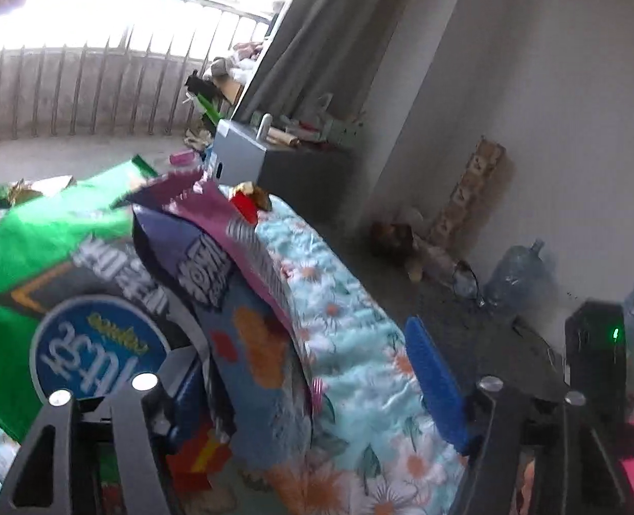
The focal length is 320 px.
Question: is the camera less than 0.2m away from the point at 332,305
True or false?
Answer: False.

Question: What's the distance from my viewpoint to the point at 159,111? Round it.
Answer: 1.9m.

Question: What's the 3D distance the point at 496,325 to the point at 377,484? Round it.
Answer: 1.6m.

Question: From this vantage point, how far off is the point at 496,325? Round it.
Answer: 1.5m.

Question: Can you tell how far the point at 388,279 is from the camera? Round it.
Answer: 1.4m.

Question: Range to the point at 377,484? Round it.
Answer: 0.2m.

Question: Tell me the distance from the viewpoint to the point at 451,302. Round it.
Answer: 1.5m.

Question: In this picture, how far from the camera is the point at 502,249? Round it.
Answer: 1.6m.

